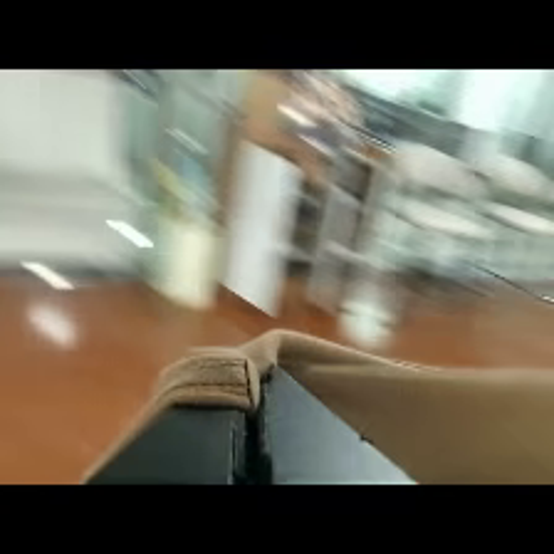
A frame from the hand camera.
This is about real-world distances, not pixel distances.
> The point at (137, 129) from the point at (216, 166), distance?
0.41 m
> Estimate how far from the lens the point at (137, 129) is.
2.84 m
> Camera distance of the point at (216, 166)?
2.92 m
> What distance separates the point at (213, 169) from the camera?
2.92 m
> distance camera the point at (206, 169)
2.92 m
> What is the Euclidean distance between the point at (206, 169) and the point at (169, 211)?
0.28 m
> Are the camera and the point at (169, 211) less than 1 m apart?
nope
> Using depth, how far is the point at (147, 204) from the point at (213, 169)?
0.38 m
